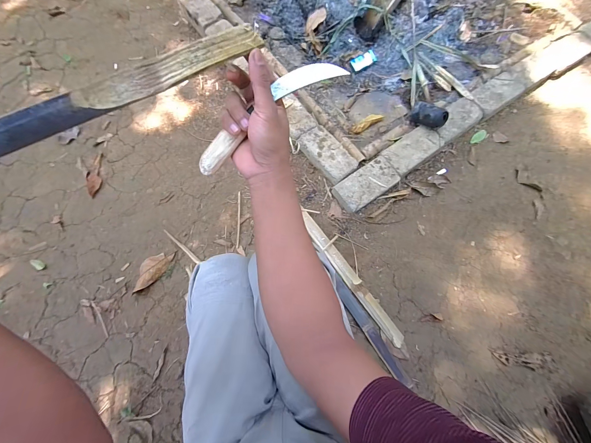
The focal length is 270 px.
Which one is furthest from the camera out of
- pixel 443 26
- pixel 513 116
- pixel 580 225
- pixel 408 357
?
pixel 443 26

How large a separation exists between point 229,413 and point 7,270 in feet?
3.35

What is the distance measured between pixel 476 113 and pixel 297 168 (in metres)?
0.68

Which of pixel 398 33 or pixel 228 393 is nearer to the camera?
pixel 228 393

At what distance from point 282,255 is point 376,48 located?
120.9 cm

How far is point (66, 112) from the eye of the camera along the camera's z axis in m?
0.24

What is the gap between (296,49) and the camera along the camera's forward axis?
3.683 feet

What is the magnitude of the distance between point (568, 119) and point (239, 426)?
5.034ft

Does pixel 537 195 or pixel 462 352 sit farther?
pixel 537 195

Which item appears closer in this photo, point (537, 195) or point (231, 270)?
point (231, 270)

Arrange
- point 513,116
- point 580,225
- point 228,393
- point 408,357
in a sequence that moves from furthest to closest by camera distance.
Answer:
point 513,116 > point 580,225 > point 408,357 > point 228,393

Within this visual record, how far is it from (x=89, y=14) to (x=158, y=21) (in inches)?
13.46

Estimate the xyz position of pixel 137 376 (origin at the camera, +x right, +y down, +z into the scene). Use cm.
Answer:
(-46.1, 45.3, 79.3)

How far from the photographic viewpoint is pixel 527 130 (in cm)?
107.8

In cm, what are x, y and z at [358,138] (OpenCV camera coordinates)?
(22.7, -29.4, 97.2)

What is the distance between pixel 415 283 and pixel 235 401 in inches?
25.45

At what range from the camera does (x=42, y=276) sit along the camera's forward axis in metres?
0.90

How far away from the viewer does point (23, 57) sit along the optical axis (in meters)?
1.19

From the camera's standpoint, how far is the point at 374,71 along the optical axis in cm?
118.4

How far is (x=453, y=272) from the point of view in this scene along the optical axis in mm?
859

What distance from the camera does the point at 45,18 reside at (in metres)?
1.26

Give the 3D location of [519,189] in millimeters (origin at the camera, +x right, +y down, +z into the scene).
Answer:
(796, -113, 962)

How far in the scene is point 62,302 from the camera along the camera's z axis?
881mm
